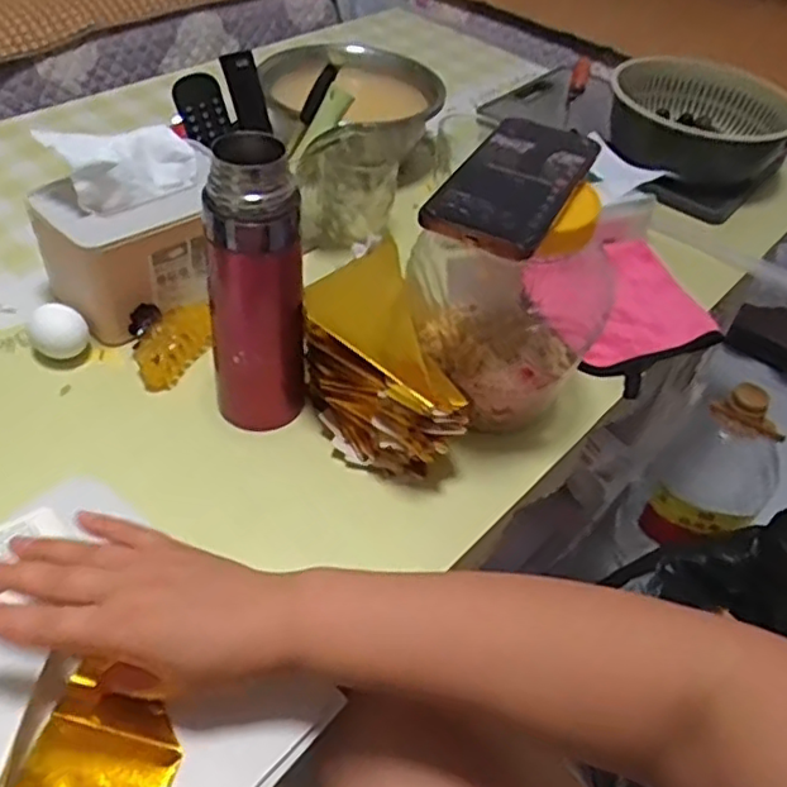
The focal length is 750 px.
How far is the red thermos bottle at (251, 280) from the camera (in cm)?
51.2
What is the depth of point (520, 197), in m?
0.475
